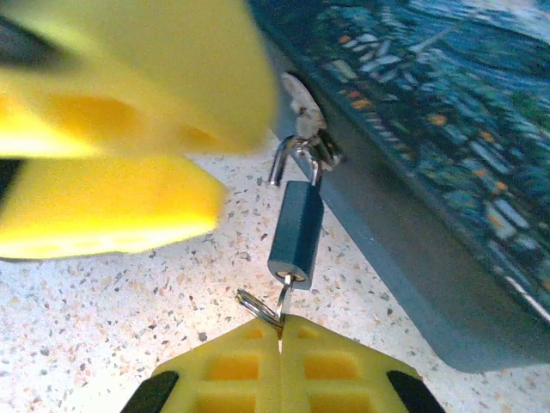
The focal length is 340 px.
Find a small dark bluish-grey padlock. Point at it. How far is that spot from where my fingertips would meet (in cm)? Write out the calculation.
Where the fingertips would meet: at (281, 335), depth ~ 9.3 cm
Small dark bluish-grey padlock: at (293, 254), depth ~ 8.4 cm
Ahead = object depth - fingertip depth = 8.4 - 9.3 = -0.9 cm
Right of the fingertips ~ 0.3 cm
Down from the fingertips ~ -2.4 cm
Straight-line distance = sqrt(ahead**2 + right**2 + down**2) = sqrt((-0.9)**2 + 0.3**2 + (-2.4)**2) = 2.6 cm
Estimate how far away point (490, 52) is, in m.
0.082
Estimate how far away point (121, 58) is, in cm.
3.4
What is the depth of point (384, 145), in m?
0.077
